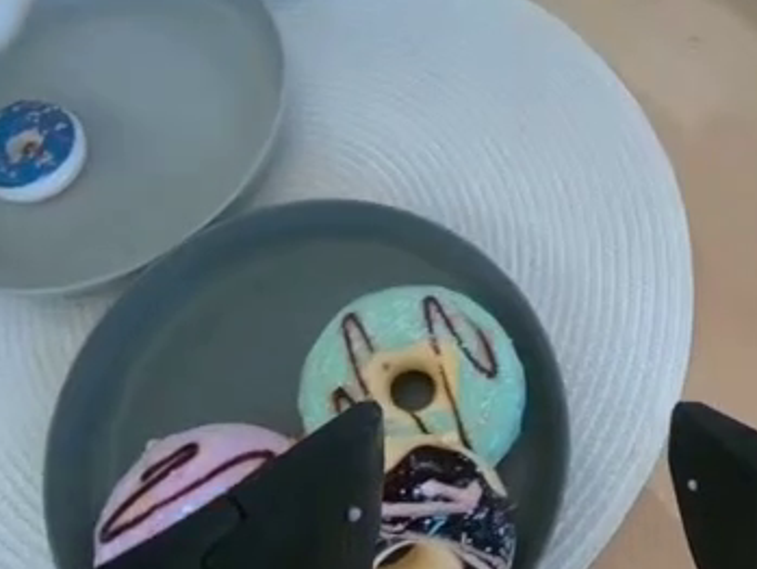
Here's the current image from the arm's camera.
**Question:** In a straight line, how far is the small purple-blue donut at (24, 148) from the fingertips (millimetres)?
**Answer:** 311 mm.

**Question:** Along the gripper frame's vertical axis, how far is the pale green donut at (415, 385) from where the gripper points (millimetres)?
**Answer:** Down 57 mm.

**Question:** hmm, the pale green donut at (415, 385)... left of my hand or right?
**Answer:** Left.

